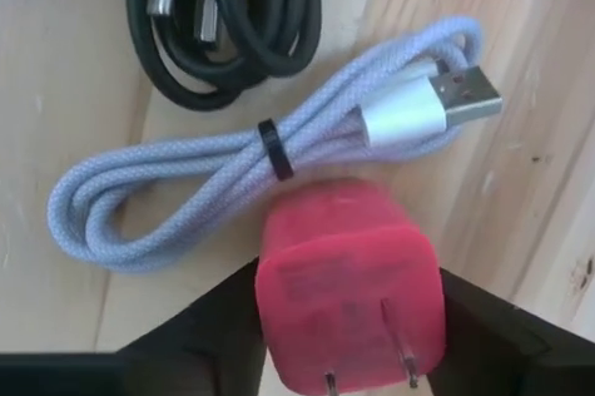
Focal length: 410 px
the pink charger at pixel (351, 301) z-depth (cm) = 7.4
